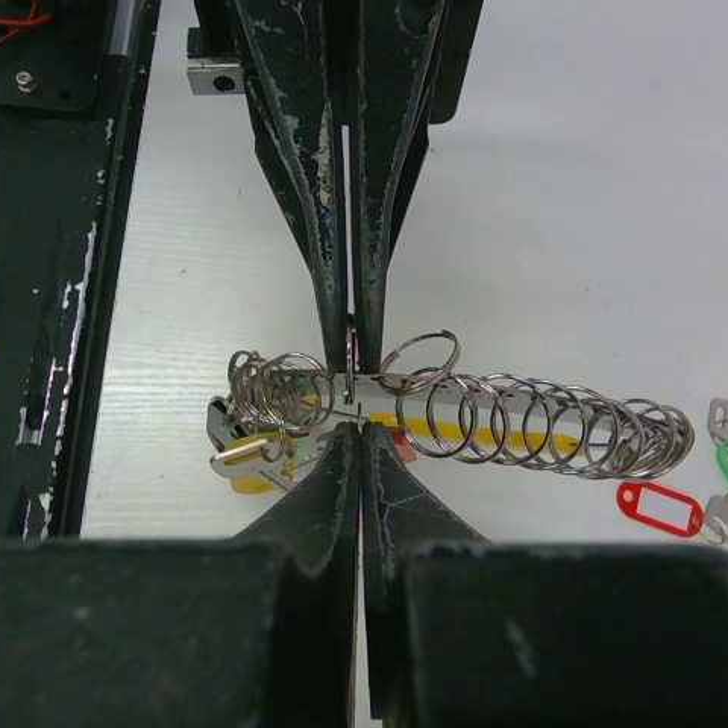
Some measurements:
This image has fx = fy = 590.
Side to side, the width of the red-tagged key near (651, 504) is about 2.1 cm.
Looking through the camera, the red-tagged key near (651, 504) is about 31.4 cm away.
